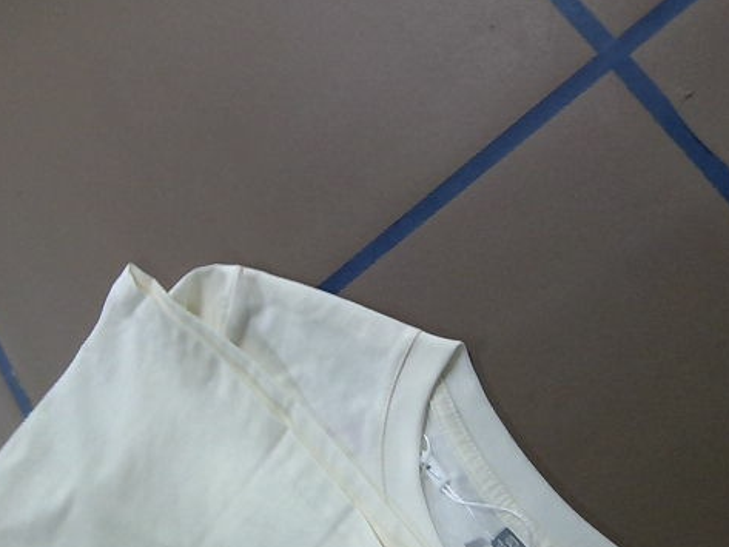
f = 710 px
The depth of pixel column 592, row 241 is 328 mm.
The vector from pixel column 399, row 476 to pixel column 592, row 241 has a length of 147 mm.
The depth at pixel column 399, row 476 is 350 mm.
The distance separating pixel column 452, row 82 and pixel column 722, row 125 is roughly 127 mm.
The depth of pixel column 561, row 173 is 336 mm.
The distance between the lens and pixel column 722, row 125 is 311 mm.
